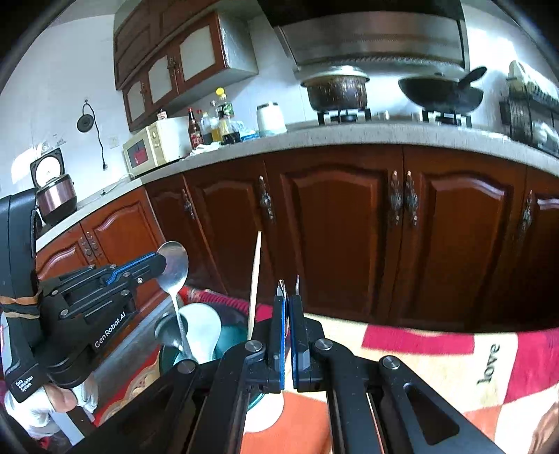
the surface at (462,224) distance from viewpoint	43.1 cm
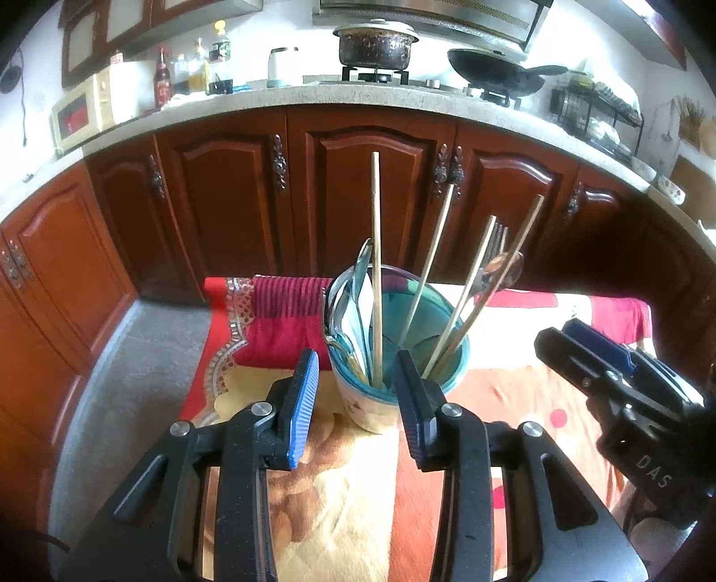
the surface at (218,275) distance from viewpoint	87.8 cm
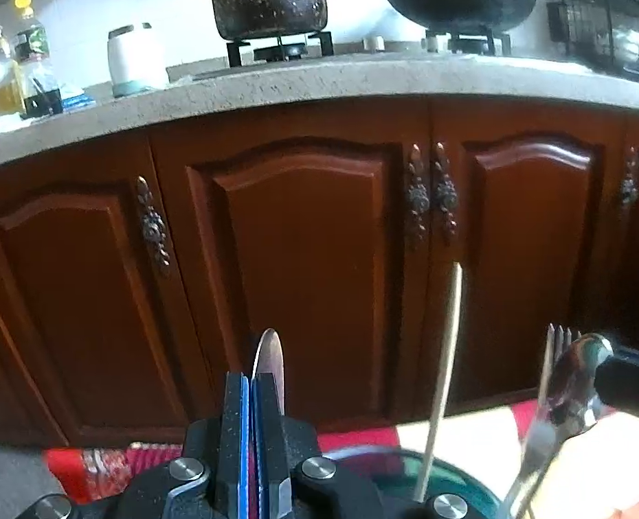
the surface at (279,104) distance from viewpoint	54.0 cm
